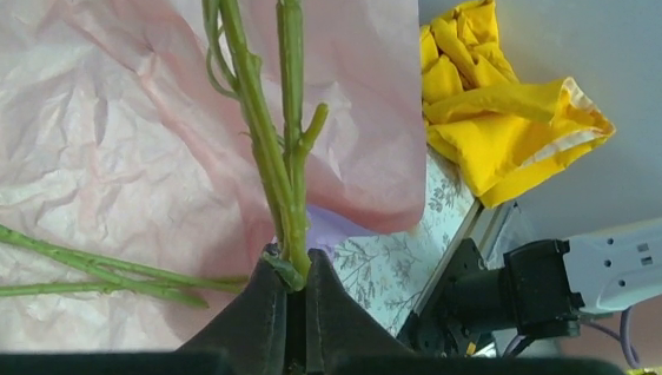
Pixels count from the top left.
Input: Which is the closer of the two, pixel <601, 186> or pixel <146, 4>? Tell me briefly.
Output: Between pixel <601, 186> and pixel <146, 4>, the one more in the foreground is pixel <146, 4>.
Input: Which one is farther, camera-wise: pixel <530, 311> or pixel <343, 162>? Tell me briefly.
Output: Checking pixel <530, 311> against pixel <343, 162>, the farther from the camera turns out to be pixel <530, 311>.
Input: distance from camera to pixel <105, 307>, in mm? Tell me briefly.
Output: Seen from the camera, pixel <105, 307> lies at a depth of 272 mm.
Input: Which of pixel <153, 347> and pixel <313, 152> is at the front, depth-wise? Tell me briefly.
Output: Between pixel <153, 347> and pixel <313, 152>, the one more in the foreground is pixel <153, 347>.
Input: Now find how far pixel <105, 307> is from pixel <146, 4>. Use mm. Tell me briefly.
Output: In the real scene, pixel <146, 4> and pixel <105, 307> are separated by 175 mm, point to point.
